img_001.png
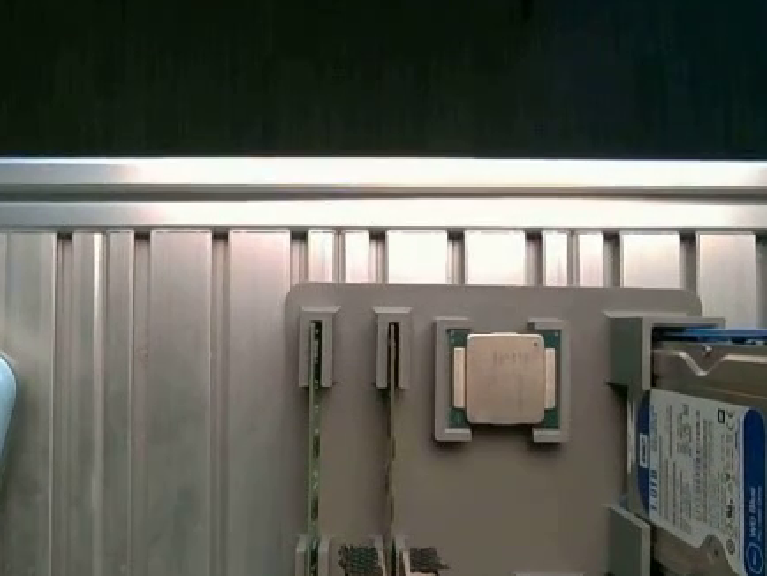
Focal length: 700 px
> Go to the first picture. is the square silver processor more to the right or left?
right
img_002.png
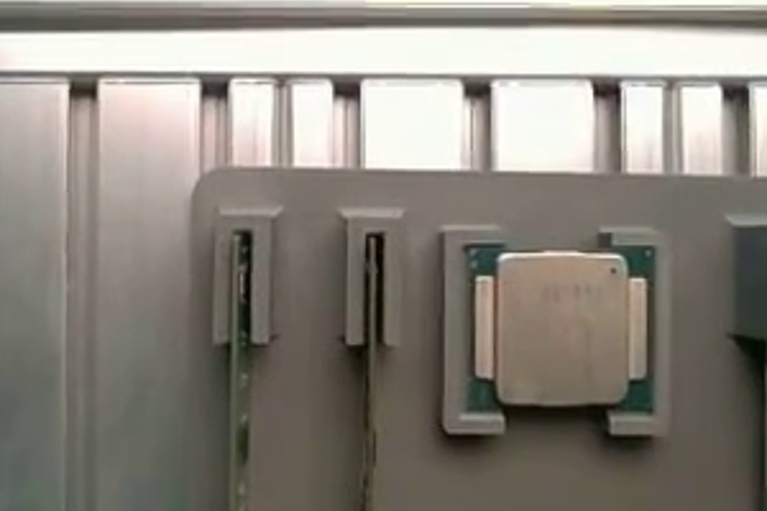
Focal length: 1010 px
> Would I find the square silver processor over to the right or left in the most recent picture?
right
